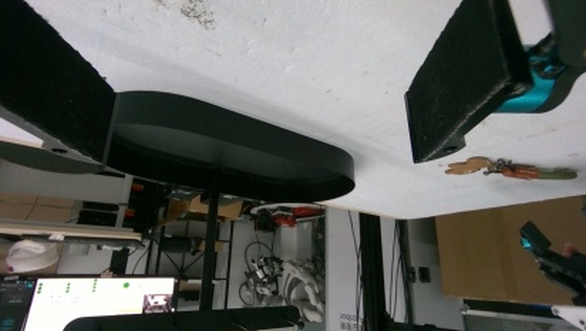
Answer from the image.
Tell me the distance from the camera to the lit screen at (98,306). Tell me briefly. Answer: Estimated at 146.4 cm.
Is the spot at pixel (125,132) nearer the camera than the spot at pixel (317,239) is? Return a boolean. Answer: True
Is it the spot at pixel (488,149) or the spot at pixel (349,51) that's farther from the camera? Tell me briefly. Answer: The spot at pixel (488,149), it's more distant.
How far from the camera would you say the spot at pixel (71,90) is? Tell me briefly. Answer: Estimated at 7.8 cm.
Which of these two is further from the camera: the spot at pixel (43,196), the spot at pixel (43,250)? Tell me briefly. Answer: The spot at pixel (43,196), I'd say.
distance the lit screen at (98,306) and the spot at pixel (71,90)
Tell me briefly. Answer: approx 177.1 cm
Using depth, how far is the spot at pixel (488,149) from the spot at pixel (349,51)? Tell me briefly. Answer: Best guess: 23.7 cm.
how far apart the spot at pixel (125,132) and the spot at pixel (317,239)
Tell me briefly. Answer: Roughly 300.2 cm in a straight line.
